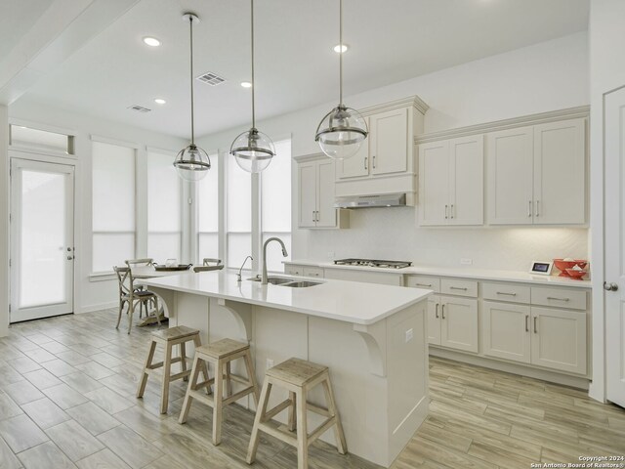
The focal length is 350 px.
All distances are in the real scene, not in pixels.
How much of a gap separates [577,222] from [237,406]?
134 inches

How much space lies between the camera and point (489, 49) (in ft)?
12.4

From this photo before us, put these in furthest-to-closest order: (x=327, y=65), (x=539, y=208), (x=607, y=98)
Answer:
(x=327, y=65) > (x=539, y=208) > (x=607, y=98)

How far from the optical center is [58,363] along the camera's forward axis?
3695mm

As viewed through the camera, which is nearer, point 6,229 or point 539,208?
point 539,208

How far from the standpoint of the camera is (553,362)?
3113 millimetres

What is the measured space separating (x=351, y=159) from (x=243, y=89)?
1.84 m

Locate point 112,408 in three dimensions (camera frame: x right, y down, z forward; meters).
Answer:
(-1.59, 1.39, 2.75)

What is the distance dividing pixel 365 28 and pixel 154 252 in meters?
5.75

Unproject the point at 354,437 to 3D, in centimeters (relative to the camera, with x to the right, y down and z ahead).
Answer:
(26, 127, 217)

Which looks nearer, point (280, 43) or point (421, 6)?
point (421, 6)

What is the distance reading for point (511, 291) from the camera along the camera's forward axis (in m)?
3.31

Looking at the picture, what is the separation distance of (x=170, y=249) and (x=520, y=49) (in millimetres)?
6776

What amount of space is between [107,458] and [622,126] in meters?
4.33

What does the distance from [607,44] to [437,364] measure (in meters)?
3.20

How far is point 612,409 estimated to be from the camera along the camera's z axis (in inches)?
106

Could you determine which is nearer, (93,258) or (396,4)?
(396,4)

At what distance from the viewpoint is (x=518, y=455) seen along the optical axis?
7.08 ft

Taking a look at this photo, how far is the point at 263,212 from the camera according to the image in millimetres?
6281

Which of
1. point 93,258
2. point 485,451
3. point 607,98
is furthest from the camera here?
point 93,258

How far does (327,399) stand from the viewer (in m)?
2.17

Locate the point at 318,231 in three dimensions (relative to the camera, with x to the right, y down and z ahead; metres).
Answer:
(0.10, -0.05, 5.51)

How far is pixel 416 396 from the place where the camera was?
2.43 meters
